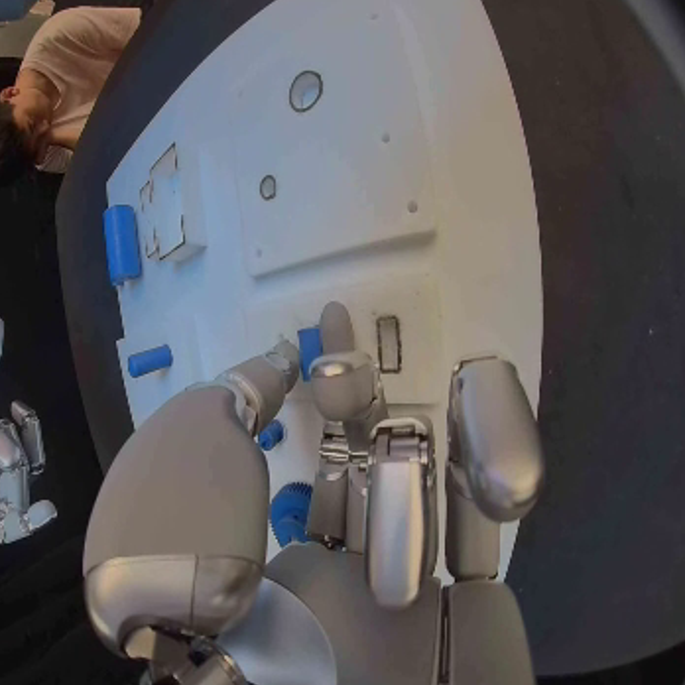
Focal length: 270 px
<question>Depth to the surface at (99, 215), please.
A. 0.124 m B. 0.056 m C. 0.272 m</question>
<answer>C.</answer>
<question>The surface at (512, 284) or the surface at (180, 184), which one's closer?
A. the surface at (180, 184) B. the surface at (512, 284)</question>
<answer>B.</answer>
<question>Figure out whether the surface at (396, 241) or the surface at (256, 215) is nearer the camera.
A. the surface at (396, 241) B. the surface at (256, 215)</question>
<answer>A.</answer>
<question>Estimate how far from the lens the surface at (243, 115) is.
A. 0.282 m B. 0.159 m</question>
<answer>B.</answer>
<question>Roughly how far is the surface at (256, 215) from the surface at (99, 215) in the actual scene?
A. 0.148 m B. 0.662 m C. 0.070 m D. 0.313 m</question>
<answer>D.</answer>
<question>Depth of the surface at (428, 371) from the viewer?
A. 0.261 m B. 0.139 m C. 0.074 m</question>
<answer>B.</answer>
